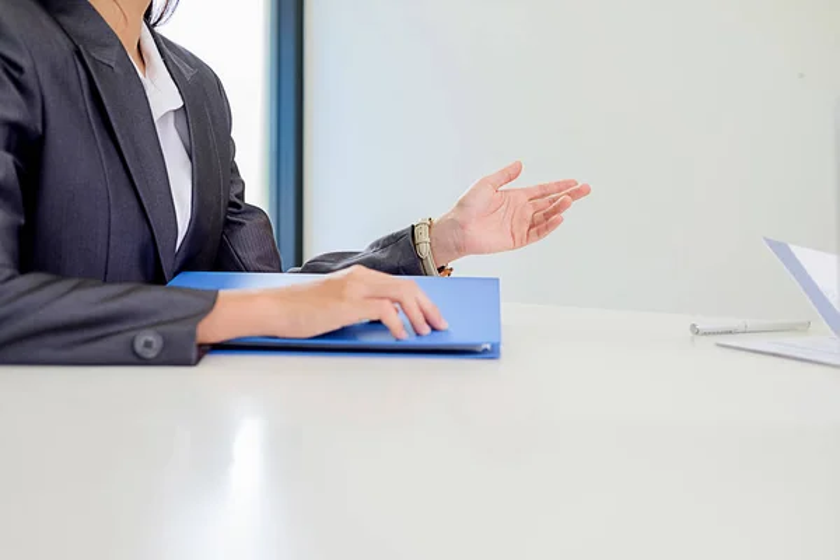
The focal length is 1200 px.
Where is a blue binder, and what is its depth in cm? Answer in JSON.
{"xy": [374, 336], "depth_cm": 99.9}
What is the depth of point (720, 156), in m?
1.99
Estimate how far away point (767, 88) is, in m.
1.93
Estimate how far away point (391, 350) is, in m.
0.99
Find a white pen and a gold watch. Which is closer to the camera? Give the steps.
White pen: at (749, 326), depth ≈ 117.8 cm
Gold watch: at (427, 249), depth ≈ 136.8 cm
Depths: 117.8 < 136.8
Closer to the camera: white pen
